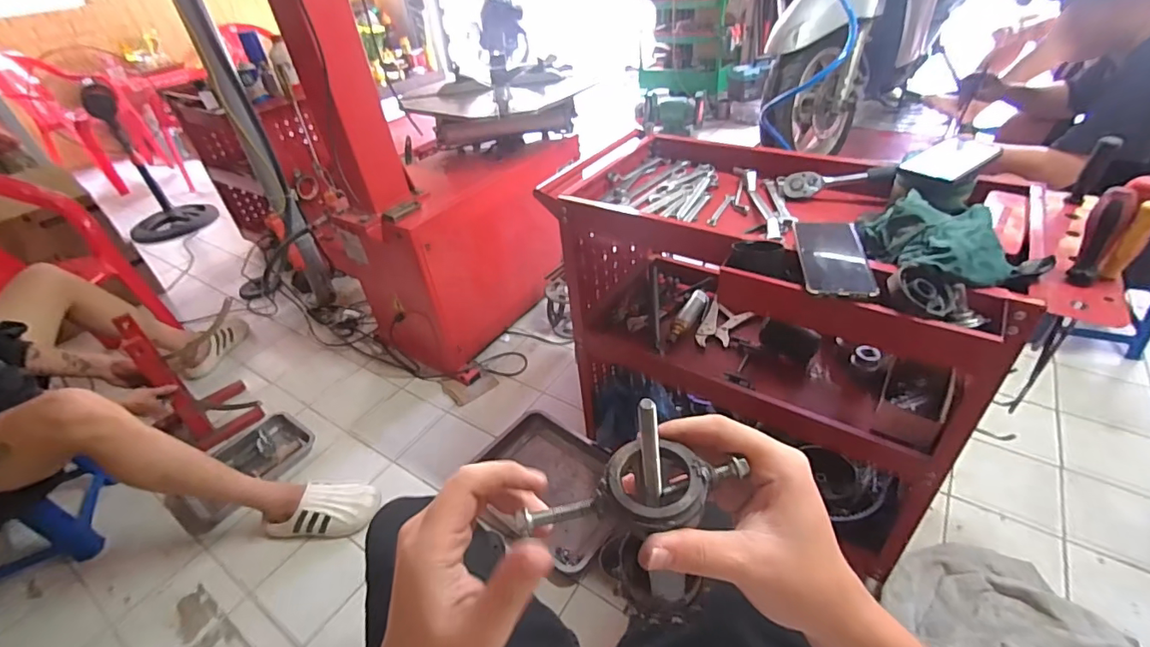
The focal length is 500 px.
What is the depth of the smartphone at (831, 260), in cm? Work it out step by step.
Edges: (794, 224), (878, 294)
Physical size across the line of sight: about 13.9 cm
Size in the image = sqrt((878 - 794)^2 + (294 - 224)^2) = 109 px
Depth = focal length * physical size / size in the image = 500 * 13.9 / 109 = 63.8 cm
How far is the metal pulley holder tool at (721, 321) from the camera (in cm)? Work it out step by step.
Edges: (722, 304), (700, 346)
Physical size across the line of sight: about 10.3 cm
Size in the image = sqrt((722 - 700)^2 + (346 - 304)^2) = 47 px
Depth = focal length * physical size / size in the image = 500 * 10.3 / 47 = 109.6 cm
